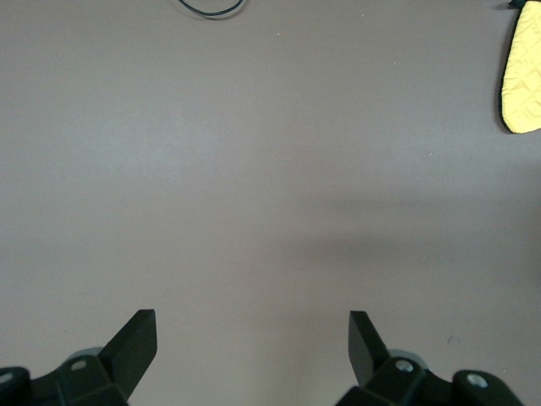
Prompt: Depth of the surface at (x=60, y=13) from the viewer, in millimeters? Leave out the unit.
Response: 571

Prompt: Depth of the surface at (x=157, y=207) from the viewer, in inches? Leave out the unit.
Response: 24.2

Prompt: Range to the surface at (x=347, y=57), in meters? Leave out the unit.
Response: 0.595

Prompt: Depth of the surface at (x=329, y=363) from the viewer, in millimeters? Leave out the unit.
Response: 663

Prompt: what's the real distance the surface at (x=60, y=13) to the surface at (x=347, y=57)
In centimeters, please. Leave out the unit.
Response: 51.5

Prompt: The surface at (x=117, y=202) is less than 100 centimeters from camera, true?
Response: Yep

